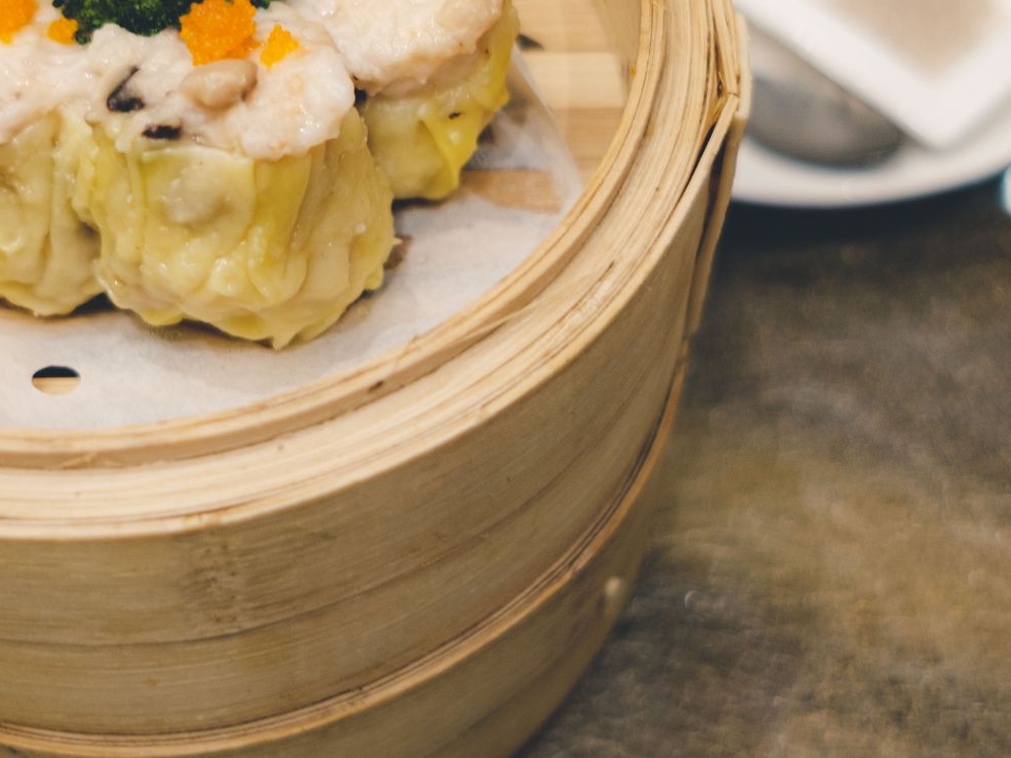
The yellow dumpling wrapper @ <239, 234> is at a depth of 24 cm.
